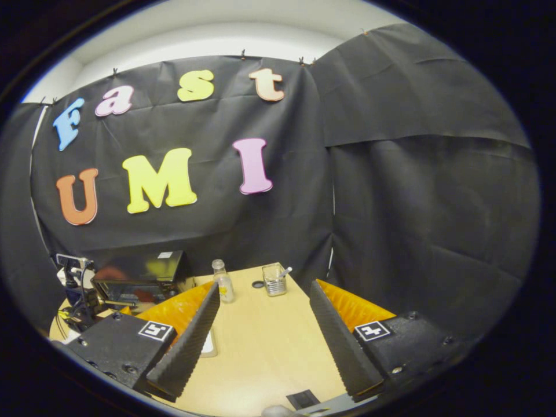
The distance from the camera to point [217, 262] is 57 centimetres.
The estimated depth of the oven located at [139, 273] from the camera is 43 centimetres.
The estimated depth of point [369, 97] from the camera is 65 centimetres.
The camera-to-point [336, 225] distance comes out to 108 centimetres.
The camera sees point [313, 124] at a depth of 97 centimetres.
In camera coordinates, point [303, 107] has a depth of 95 centimetres.
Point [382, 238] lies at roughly 78 centimetres from the camera.
